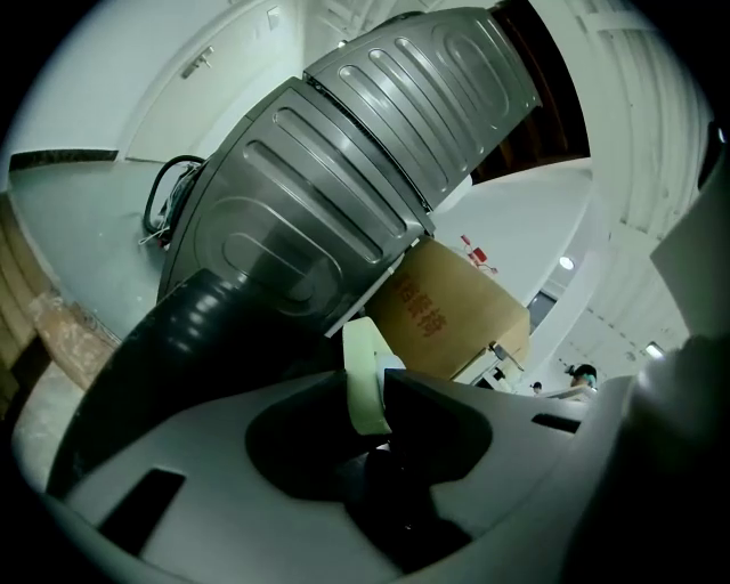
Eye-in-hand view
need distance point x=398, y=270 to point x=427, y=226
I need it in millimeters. approximately 351 millimeters
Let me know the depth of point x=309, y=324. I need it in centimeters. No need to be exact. approximately 52 centimeters
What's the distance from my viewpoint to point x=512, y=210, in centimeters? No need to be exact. approximately 112 centimeters
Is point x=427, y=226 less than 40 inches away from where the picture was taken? yes
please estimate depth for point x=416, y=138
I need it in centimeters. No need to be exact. approximately 33 centimeters
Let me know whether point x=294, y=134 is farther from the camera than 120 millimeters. yes
